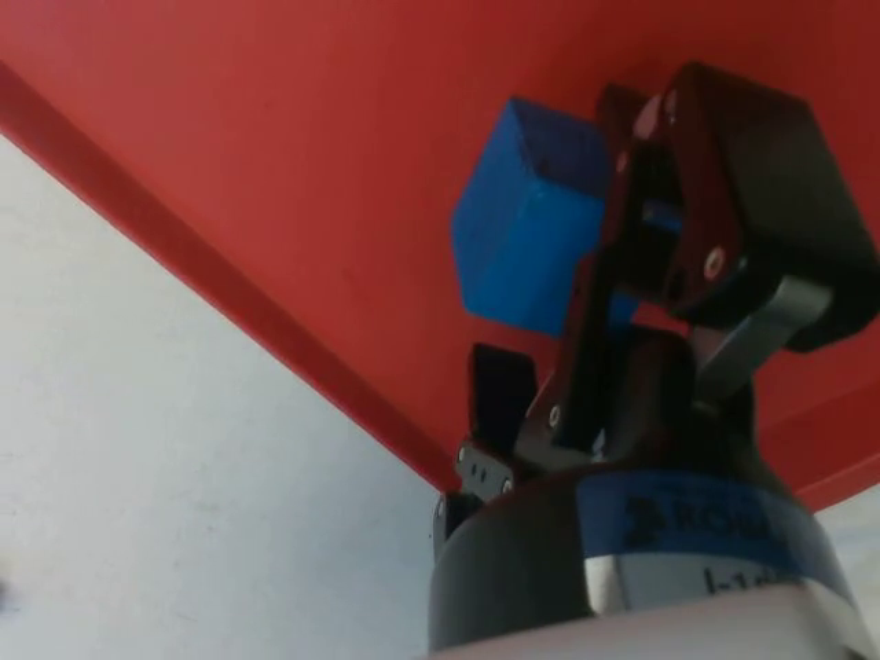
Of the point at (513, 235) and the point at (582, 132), the point at (513, 235) is higher.
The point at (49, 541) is 0 mm above the table.
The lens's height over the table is 235 mm.
